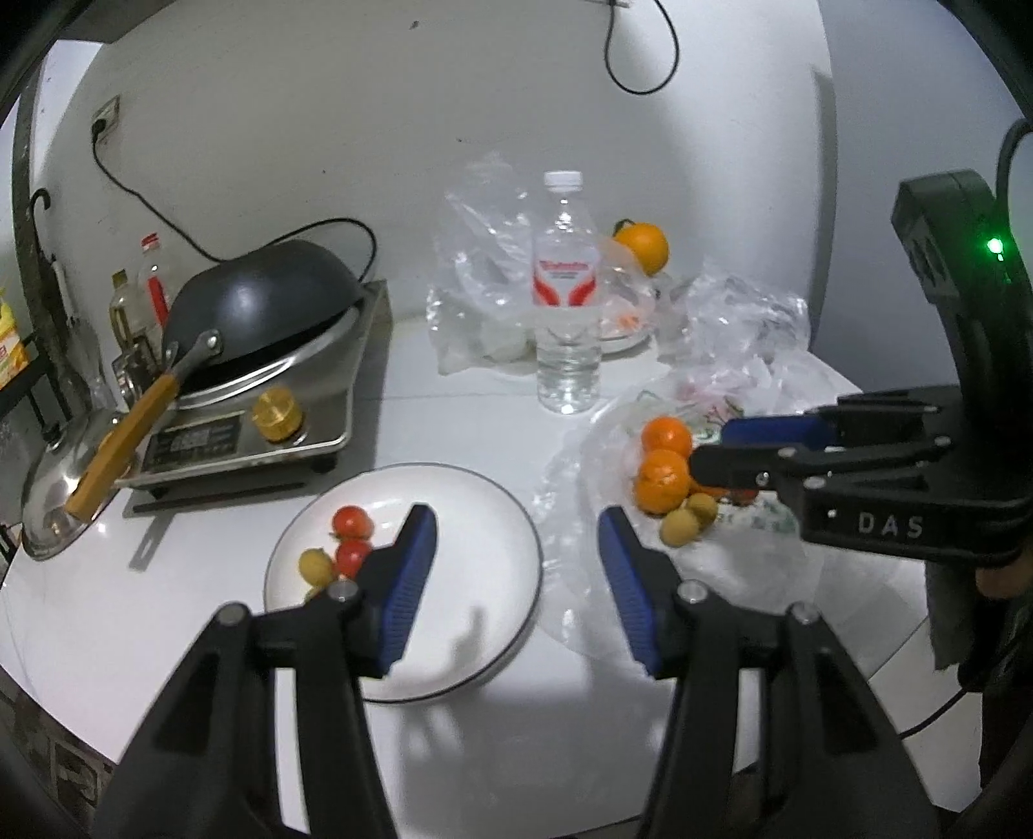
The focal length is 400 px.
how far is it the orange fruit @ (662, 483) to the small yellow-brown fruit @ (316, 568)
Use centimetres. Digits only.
23.3
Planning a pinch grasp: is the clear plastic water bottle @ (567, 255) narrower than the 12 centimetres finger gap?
Yep
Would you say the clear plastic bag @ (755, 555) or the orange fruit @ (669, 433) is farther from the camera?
orange fruit
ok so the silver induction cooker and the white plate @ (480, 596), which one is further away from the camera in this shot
silver induction cooker
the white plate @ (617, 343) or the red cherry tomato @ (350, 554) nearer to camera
red cherry tomato
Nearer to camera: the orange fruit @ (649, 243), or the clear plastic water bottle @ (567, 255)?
clear plastic water bottle
